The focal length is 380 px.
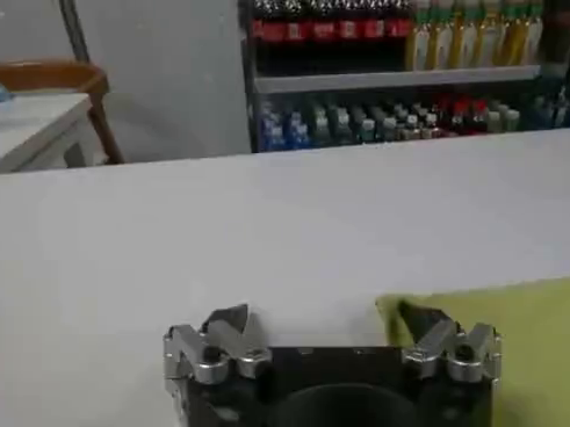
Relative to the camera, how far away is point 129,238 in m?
0.310

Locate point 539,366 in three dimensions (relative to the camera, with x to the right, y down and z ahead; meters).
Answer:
(0.130, 0.078, 0.187)

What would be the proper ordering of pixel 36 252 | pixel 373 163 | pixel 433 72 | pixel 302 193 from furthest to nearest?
1. pixel 433 72
2. pixel 373 163
3. pixel 302 193
4. pixel 36 252

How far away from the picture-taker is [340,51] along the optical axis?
43.92 inches

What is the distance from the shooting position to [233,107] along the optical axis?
168.1cm

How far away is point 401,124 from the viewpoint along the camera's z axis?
1240 mm

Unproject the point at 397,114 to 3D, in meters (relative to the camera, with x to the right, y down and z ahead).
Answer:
(0.378, -0.332, 1.271)

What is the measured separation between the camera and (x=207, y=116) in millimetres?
1700

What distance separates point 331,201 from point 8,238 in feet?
0.881

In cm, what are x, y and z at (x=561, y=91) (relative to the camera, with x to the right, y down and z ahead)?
(83.8, -37.1, 111.7)

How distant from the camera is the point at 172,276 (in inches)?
10.50

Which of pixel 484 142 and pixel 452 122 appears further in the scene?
pixel 452 122

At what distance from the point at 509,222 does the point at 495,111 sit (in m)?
1.200

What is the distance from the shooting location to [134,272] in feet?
0.895

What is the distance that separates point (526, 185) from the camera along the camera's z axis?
35.2cm

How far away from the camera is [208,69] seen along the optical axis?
1.599 meters

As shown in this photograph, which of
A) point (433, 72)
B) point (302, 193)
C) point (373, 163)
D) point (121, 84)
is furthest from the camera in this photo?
point (121, 84)

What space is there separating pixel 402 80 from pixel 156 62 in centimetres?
100.7

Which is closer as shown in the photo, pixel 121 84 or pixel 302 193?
pixel 302 193

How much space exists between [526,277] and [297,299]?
0.152 metres

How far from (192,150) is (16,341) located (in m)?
1.617

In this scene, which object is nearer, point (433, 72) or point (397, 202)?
point (397, 202)

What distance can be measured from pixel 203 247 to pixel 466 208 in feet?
0.728
